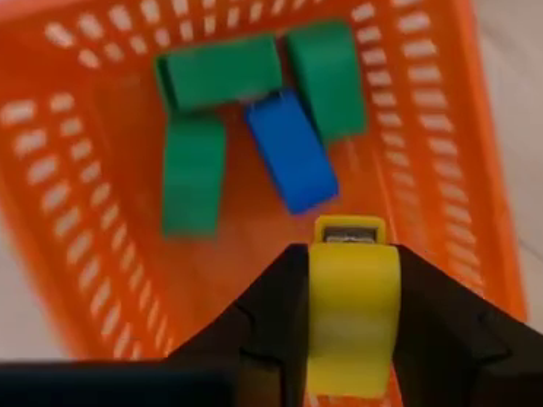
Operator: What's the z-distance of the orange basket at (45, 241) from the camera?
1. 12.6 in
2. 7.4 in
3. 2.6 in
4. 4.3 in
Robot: 4
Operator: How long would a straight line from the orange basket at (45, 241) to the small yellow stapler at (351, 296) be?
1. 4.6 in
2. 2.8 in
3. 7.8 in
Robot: 2
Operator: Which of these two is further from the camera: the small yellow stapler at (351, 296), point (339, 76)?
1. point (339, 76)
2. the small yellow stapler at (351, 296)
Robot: 1
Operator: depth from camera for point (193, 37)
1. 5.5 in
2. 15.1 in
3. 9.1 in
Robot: 1
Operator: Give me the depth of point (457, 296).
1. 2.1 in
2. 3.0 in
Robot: 2
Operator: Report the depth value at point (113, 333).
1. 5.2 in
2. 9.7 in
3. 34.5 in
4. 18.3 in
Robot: 1
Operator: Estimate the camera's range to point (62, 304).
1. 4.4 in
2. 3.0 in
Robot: 1
